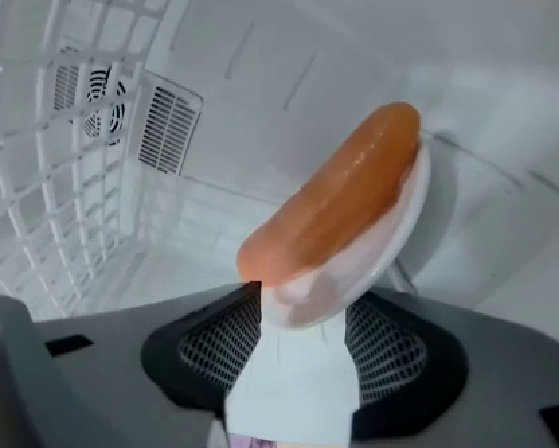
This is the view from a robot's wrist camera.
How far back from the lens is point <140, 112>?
0.158 m
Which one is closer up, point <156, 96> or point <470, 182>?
Point <470, 182>
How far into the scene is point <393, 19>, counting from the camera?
0.093 m
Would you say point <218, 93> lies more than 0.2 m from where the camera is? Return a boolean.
False
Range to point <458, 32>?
0.083 m
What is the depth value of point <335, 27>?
0.107 m
